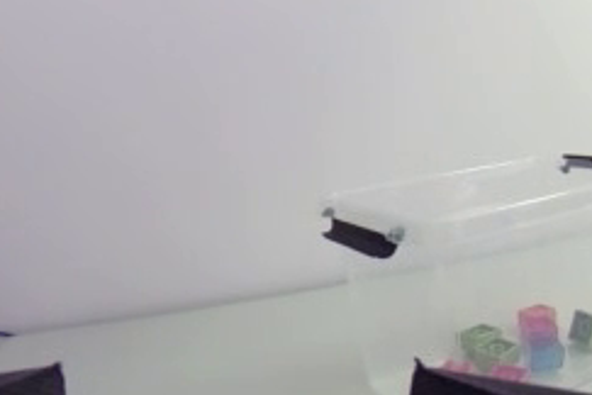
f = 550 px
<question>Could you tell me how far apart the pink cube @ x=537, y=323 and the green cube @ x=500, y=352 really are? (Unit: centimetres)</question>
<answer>Approximately 3.8cm.</answer>
